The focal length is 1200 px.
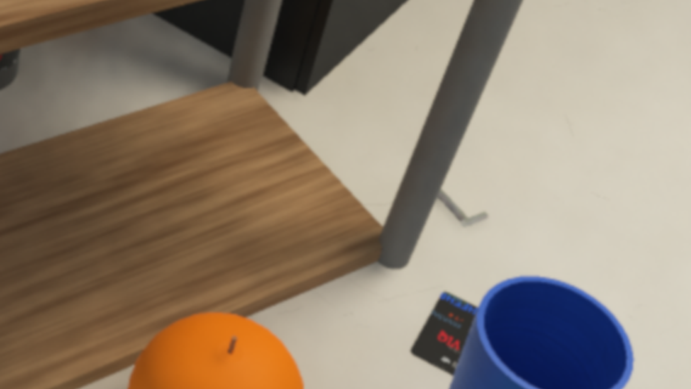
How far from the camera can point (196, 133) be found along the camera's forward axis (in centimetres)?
71.9

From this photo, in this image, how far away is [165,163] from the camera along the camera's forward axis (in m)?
0.694

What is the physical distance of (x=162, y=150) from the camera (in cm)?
70.1

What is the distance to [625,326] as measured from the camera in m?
0.709

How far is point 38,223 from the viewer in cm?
63.7
